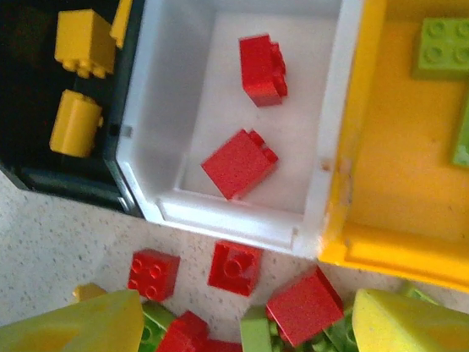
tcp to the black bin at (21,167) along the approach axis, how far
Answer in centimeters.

16.3 centimeters

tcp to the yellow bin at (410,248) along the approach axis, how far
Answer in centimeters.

8.0 centimeters

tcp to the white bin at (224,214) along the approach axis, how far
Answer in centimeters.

11.2 centimeters

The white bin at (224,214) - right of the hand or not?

no

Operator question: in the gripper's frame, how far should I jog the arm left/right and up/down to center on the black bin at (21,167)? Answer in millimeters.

left 172 millimeters and down 29 millimeters

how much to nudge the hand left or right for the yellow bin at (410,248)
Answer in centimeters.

right 9.1 centimeters

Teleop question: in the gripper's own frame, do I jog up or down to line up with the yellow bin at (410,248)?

down

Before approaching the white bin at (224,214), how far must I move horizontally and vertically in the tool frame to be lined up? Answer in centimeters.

left 1.3 centimeters and down 3.8 centimeters

